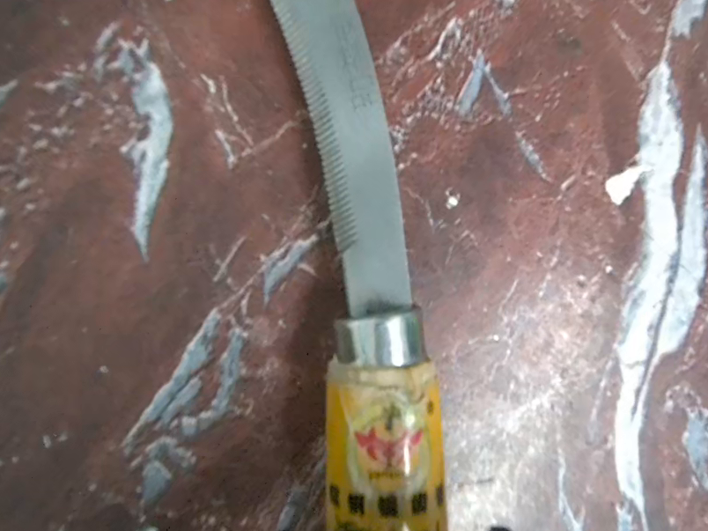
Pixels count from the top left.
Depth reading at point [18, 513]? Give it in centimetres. It's about 11.5 centimeters away.
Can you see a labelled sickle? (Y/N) Y
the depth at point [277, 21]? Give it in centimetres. I'd estimate 11.7 centimeters.
